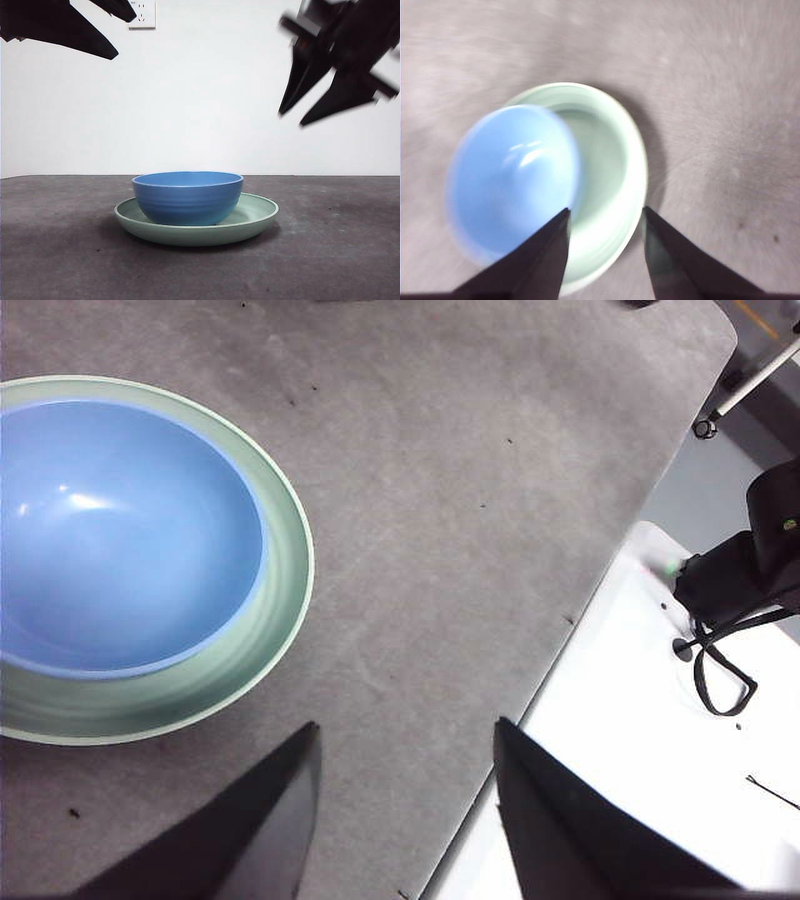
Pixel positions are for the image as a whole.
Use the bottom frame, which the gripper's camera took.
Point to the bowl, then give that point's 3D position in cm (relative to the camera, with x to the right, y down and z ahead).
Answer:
(113, 538), at (-15.5, -3.3, 29.9)

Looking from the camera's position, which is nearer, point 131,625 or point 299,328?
point 131,625

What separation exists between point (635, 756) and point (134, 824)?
30.8 centimetres

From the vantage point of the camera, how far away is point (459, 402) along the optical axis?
469 millimetres

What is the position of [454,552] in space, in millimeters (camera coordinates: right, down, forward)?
(32, -35, 400)

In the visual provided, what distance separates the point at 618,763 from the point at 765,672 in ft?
0.657

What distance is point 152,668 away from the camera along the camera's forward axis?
248mm

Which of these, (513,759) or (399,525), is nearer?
(513,759)

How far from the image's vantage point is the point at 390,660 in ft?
1.125

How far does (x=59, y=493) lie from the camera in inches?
11.24

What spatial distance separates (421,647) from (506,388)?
27.5cm

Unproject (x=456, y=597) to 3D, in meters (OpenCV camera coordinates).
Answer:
(0.032, -0.002, 0.383)

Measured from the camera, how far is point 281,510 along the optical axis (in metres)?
0.316

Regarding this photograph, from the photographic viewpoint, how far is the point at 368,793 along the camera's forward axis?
303 mm

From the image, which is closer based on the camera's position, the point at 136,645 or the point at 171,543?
the point at 136,645

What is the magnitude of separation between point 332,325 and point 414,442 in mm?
113

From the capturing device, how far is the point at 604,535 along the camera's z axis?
0.476 meters

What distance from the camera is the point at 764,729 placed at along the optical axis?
45.5 cm
